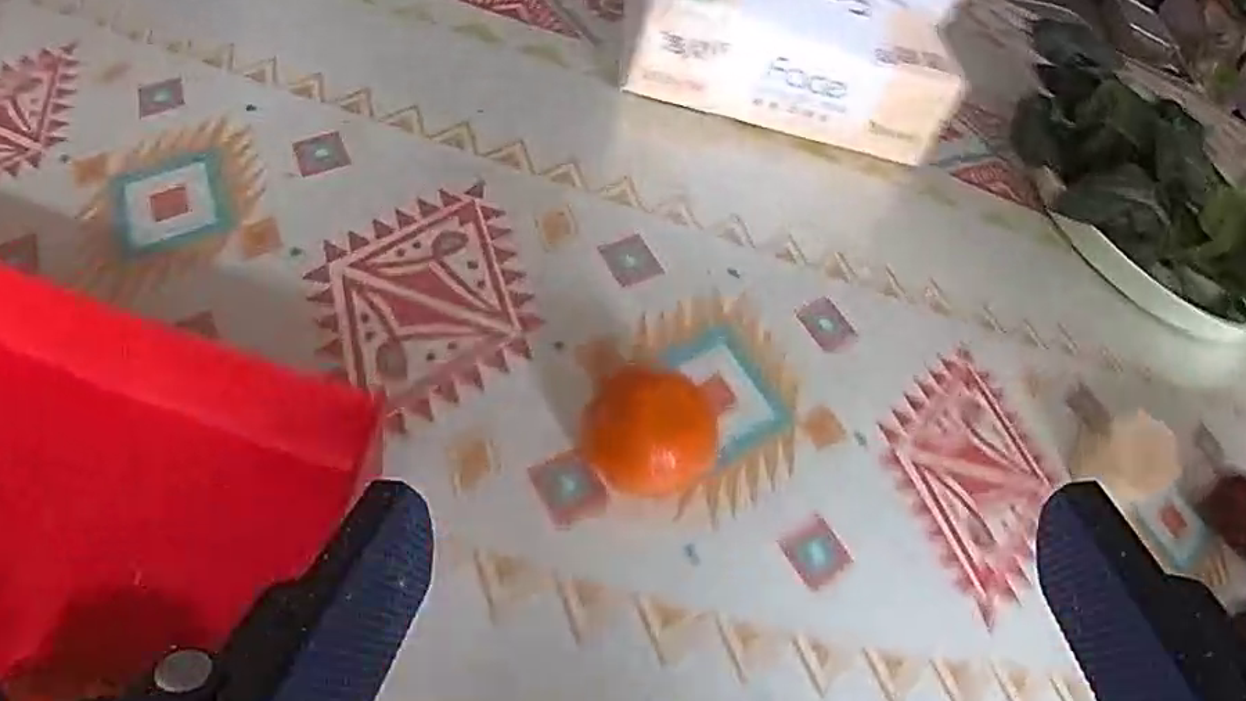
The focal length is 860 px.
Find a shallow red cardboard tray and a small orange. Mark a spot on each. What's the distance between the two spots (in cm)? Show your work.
Shallow red cardboard tray: pixel (28, 474), depth: about 15.1 cm
Small orange: pixel (651, 424), depth: about 20.8 cm
Difference across the image: about 15.4 cm
Depth difference = 20.8 - 15.1 = 5.7 cm
Distance = sqrt(difference across the image^2 + depth difference^2) = sqrt(15.4^2 + 5.7^2) = 16.4 cm
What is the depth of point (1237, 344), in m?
0.390
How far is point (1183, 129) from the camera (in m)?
0.395
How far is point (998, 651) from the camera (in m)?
0.223
